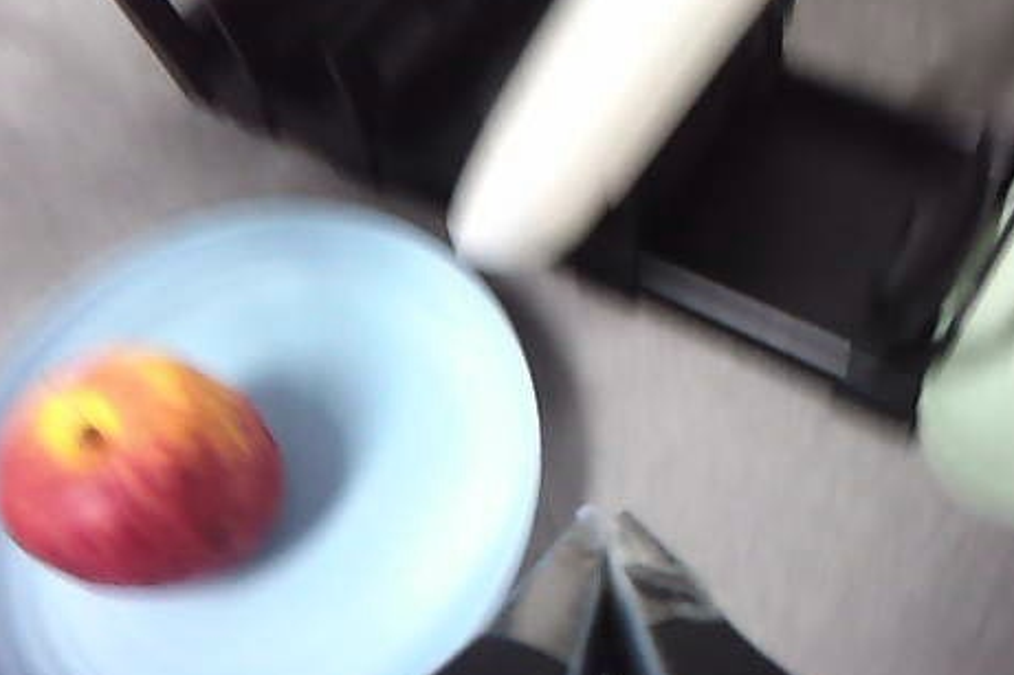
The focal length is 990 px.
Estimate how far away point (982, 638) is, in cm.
28.8
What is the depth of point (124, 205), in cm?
39.7
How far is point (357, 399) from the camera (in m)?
0.34
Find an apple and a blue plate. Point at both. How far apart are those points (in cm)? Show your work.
Apple: pixel (137, 467), depth ≈ 26.6 cm
Blue plate: pixel (381, 366), depth ≈ 34.5 cm
Offset in the image plane ≈ 5.3 cm
Depth offset = 34.5 − 26.6 = 7.9 cm
Straight-line distance = √(offset in the image plane² + depth offset²) = √(5.3² + 7.9²) = 9.5 cm
